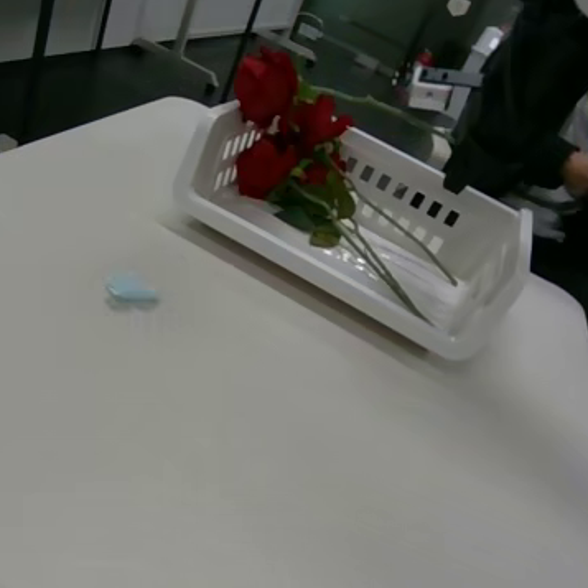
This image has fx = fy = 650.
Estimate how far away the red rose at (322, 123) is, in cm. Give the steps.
True size ≈ 4.9 cm
Opposite edges: (314, 103), (330, 141)
Size in pixels = √((330 - 314)² + (141 - 103)²) = 41 px
Depth = focal length · true size / size in pixels = 650 · 4.9 / 41 = 77.7 cm
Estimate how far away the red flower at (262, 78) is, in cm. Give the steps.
True size ≈ 7.8 cm
Opposite edges: (251, 56), (281, 116)
Size in pixels = √((281 - 251)² + (116 - 56)²) = 67 px
Depth = focal length · true size / size in pixels = 650 · 7.8 / 67 = 75.7 cm
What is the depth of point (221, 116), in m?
0.682
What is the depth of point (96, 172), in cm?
74.2
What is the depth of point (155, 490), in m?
0.423
